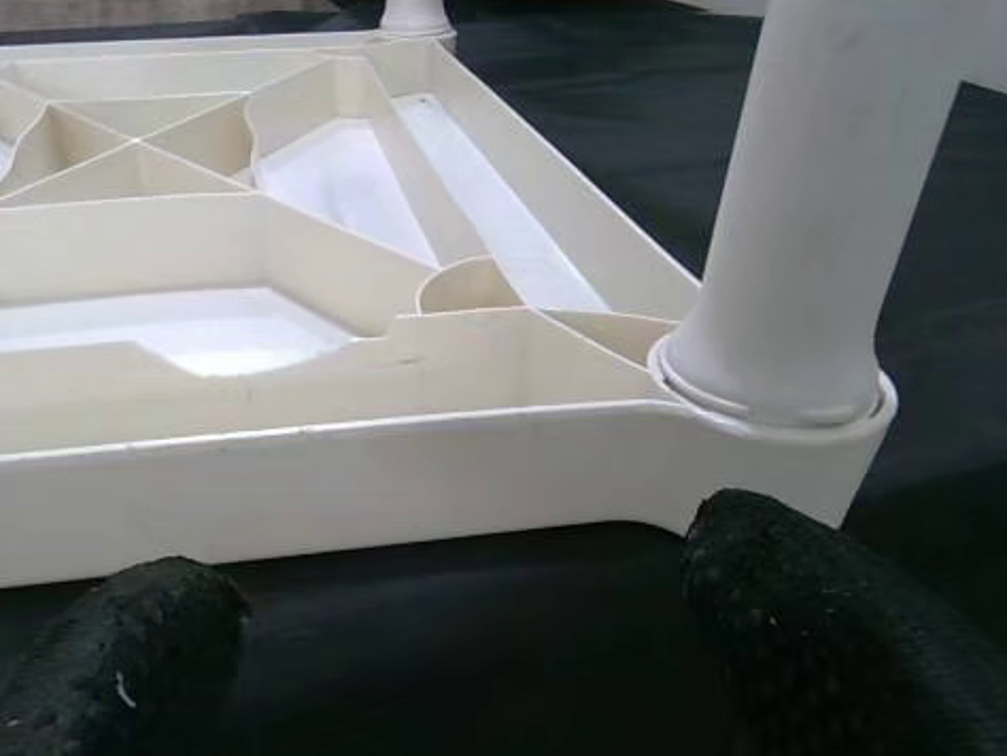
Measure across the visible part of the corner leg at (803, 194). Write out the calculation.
Real size ≈ 3.3 cm
Edge pixels: (727, 175), (910, 222)
Size in pixels = sqrt((910 - 727)^2 + (222 - 175)^2) = 189 px
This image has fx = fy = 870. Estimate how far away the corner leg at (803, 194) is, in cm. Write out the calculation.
Distance from the camera = focal length * real size / size in pixels = 870 * 3.3 / 189 = 15.2 cm
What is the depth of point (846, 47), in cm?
13.6
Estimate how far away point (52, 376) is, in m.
0.19
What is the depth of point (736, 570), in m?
0.09
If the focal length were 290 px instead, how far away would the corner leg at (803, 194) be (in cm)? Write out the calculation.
Distance from the camera = focal length * real size / size in pixels = 290 * 3.3 / 189 = 5.1 cm
